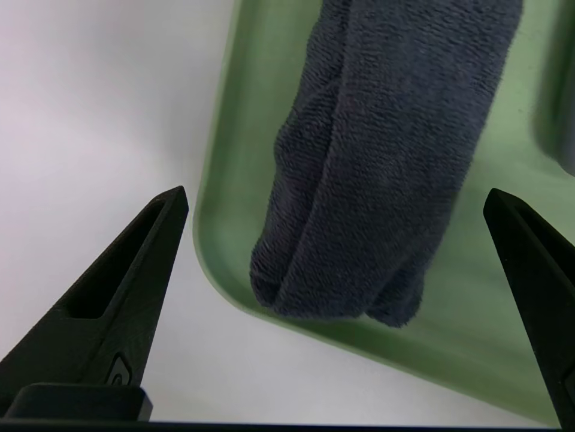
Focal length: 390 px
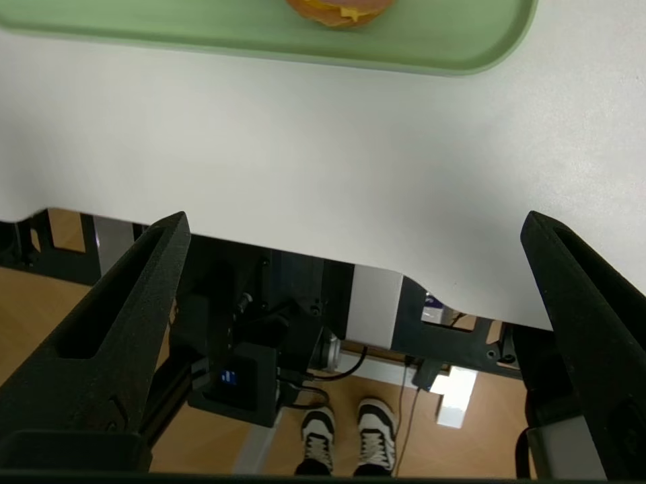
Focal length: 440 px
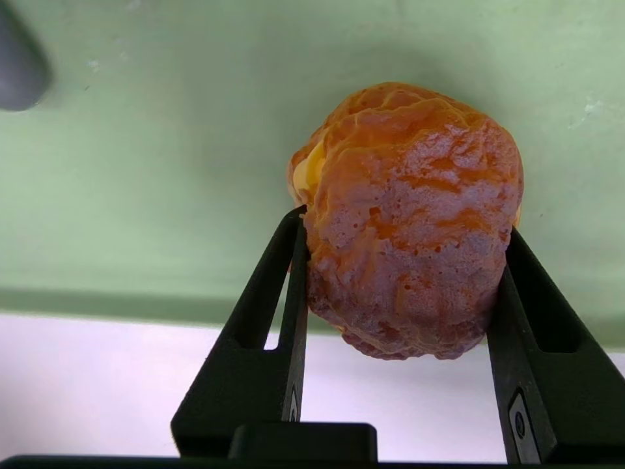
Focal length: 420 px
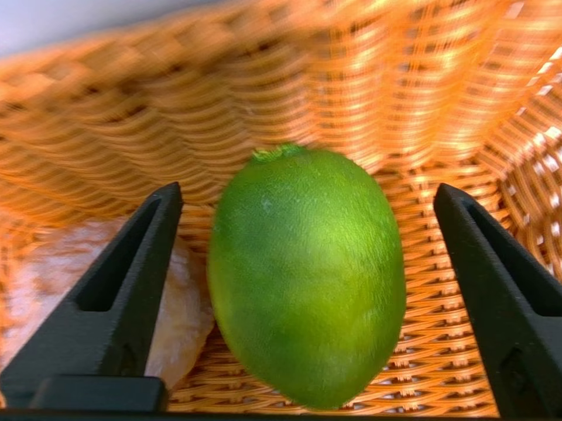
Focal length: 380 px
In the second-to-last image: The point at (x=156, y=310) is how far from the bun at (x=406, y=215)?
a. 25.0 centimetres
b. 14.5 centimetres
b

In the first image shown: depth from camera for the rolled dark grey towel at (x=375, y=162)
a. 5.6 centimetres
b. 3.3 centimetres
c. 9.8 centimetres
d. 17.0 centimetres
c

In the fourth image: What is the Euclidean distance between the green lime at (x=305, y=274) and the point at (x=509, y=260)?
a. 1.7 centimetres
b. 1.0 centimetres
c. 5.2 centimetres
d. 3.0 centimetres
c

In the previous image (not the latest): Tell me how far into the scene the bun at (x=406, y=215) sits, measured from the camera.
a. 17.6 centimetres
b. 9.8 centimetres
b

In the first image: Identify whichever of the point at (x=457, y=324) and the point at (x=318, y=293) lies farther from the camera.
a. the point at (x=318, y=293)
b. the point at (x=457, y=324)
b

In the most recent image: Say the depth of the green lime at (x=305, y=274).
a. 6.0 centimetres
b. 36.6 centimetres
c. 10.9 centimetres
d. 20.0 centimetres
c

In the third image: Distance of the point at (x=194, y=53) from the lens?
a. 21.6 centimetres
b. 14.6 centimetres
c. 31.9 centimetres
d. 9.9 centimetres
b

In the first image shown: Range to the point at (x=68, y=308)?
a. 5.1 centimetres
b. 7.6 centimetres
b

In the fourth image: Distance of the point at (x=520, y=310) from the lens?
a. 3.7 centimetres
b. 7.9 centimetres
b

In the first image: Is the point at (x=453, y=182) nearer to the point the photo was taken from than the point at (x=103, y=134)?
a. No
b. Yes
b

